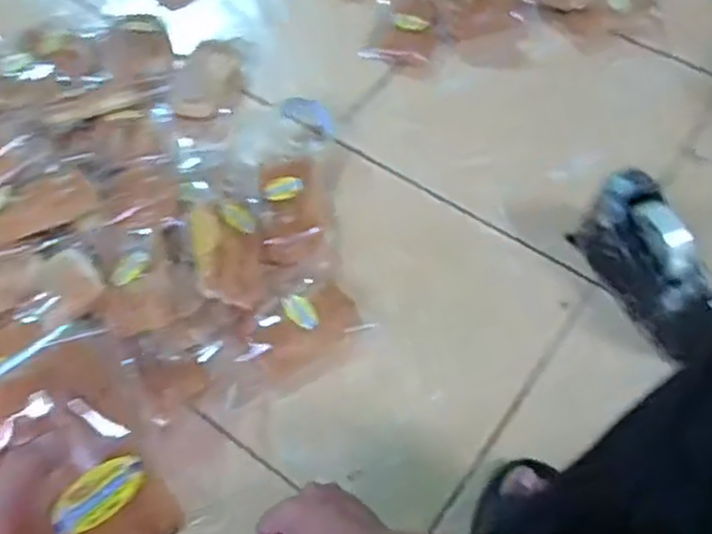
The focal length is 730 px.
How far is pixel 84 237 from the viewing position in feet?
2.675

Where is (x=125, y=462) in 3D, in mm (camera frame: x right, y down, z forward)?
(-120, 102, 380)

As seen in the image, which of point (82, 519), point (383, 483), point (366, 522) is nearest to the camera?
point (82, 519)

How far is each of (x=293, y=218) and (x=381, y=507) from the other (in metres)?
0.363

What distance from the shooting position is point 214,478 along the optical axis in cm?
77.6

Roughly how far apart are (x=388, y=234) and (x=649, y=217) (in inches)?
11.86

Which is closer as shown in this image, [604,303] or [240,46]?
[604,303]

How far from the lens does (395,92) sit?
106.2 cm

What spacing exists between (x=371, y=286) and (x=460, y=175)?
0.792ft

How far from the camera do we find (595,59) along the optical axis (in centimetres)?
109.4

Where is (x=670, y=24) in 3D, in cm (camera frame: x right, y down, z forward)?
(46.1, -35.7, 109.0)

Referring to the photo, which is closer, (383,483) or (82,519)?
(82,519)

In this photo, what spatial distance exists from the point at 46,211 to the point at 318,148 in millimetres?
347

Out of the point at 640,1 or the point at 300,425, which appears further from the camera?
the point at 640,1

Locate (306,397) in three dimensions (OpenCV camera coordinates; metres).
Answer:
(-0.055, 0.145, 0.813)

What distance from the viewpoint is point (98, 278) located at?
799mm

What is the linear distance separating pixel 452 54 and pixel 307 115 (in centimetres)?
23.5

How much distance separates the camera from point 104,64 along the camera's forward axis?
1.067 metres

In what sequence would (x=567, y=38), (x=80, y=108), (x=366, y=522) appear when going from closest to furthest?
(x=366, y=522)
(x=80, y=108)
(x=567, y=38)

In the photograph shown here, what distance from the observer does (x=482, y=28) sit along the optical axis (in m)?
1.130

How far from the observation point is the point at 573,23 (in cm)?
111.8

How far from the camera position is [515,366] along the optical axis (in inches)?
32.59

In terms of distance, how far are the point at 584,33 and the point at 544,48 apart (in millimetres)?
61
